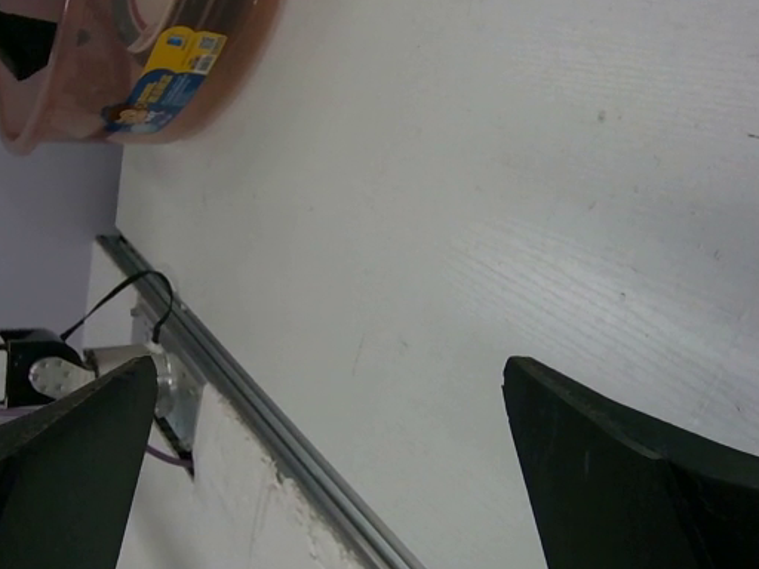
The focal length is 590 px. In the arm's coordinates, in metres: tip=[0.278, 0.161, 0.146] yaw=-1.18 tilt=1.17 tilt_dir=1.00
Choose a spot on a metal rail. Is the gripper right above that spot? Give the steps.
Metal rail: at (395, 566)
Spot straight below the gripper: (627, 335)
Error right in the image ≈ -0.148 m
Error up in the image ≈ -0.153 m
Image right, in the arm's axes = (cos(yaw), sin(yaw)) = (cos(-1.18), sin(-1.18)) = (0.381, -0.925)
Image up, in the arm's axes = (-sin(yaw), cos(yaw)) = (0.925, 0.381)
Move = error right * image right + error up * image up = -0.148 * (0.381, -0.925) + (-0.153) * (0.925, 0.381) = (-0.198, 0.079) m
Target = tip + move = (0.278, 0.161) + (-0.198, 0.079) = (0.080, 0.240) m
Length of the move = sqrt((-0.198)^2 + 0.079^2) = 0.213 m
Lined up (within 0.02 m)? 0.213 >= 0.02, so no
